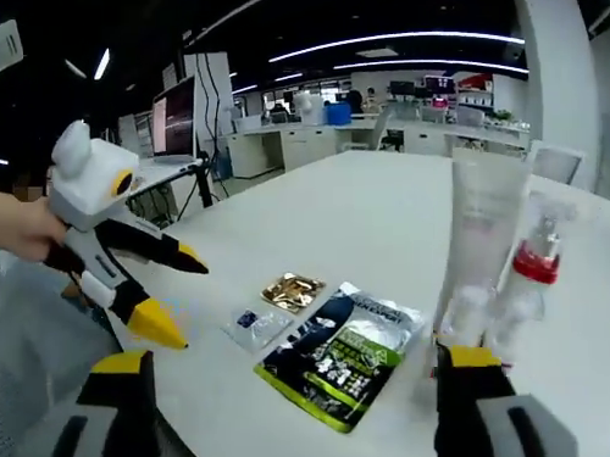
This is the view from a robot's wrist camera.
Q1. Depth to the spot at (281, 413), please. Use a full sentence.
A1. The camera is separated from the spot at (281, 413) by 17.5 cm.

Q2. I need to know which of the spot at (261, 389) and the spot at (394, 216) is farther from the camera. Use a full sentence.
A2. In this photo, of the spot at (261, 389) and the spot at (394, 216), the more distant one is the spot at (394, 216).

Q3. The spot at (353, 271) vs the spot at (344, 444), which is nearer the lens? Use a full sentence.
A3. Between the spot at (353, 271) and the spot at (344, 444), the one that comes first in depth is the spot at (344, 444).

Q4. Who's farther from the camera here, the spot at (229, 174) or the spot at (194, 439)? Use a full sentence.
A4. Between the spot at (194, 439) and the spot at (229, 174), the one that lies farther from the camera is the spot at (229, 174).

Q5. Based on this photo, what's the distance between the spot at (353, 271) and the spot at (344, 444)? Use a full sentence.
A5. The vector from the spot at (353, 271) to the spot at (344, 444) has a length of 23.6 cm.

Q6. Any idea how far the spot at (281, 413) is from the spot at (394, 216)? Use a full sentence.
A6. The distance of the spot at (281, 413) from the spot at (394, 216) is about 41.6 cm.

